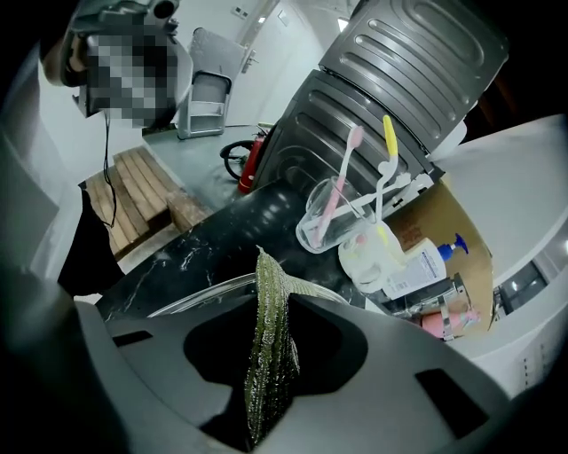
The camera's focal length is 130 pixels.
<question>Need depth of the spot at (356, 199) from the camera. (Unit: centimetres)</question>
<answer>18.6 centimetres.</answer>
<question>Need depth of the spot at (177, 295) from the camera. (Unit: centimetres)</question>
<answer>9.6 centimetres.</answer>
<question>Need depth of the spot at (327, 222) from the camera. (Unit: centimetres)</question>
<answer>19.0 centimetres.</answer>
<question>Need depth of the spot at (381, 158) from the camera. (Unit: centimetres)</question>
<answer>35.8 centimetres.</answer>
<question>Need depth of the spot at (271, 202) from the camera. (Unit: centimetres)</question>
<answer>23.0 centimetres.</answer>
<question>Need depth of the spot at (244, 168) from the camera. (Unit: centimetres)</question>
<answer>93.8 centimetres.</answer>
